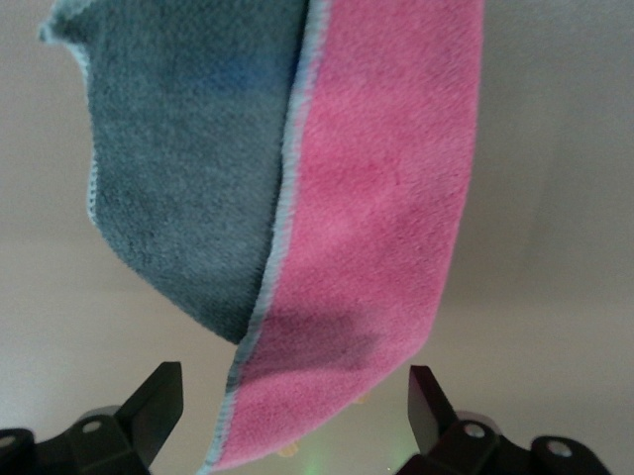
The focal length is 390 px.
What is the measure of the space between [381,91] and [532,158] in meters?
0.168

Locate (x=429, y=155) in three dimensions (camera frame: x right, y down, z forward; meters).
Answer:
(0.040, -0.032, 0.141)

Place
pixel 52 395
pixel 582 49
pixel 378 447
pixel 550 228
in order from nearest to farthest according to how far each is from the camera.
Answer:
pixel 582 49
pixel 550 228
pixel 52 395
pixel 378 447

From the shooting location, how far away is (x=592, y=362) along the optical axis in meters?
0.357

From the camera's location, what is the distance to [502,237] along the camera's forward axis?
28.0 centimetres

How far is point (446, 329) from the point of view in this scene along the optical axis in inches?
13.05

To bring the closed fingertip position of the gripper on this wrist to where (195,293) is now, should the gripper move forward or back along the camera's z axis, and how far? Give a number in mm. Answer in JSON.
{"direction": "back", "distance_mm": 29}

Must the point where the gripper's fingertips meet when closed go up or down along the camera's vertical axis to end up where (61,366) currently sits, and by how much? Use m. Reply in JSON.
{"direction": "down", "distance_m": 0.055}

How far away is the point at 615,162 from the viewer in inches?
9.79

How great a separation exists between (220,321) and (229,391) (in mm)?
28

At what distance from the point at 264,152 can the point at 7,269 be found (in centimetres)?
28.7

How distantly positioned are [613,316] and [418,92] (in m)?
0.313

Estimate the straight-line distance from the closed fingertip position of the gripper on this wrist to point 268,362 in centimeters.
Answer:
2.5

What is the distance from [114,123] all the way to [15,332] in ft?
1.029

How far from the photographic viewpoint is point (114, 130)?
0.119m

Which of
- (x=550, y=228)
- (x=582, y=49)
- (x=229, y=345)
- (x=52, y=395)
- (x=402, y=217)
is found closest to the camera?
(x=402, y=217)

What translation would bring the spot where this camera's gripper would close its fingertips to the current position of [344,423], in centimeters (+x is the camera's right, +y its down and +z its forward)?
(3.6, 13.2, 24.4)

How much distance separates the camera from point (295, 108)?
0.386 ft

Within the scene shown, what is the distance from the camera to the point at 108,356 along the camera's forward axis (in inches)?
13.71

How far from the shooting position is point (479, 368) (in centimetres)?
36.1

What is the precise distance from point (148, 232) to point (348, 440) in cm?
38.6

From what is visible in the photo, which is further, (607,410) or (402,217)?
(607,410)

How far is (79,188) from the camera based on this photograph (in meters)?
0.257

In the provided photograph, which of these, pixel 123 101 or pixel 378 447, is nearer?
pixel 123 101

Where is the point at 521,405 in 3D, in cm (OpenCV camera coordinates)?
(20.8, 16.9, 39.3)

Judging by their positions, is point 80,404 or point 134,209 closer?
point 134,209

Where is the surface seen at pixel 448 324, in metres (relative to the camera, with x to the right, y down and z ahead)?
(0.110, 0.071, 0.328)
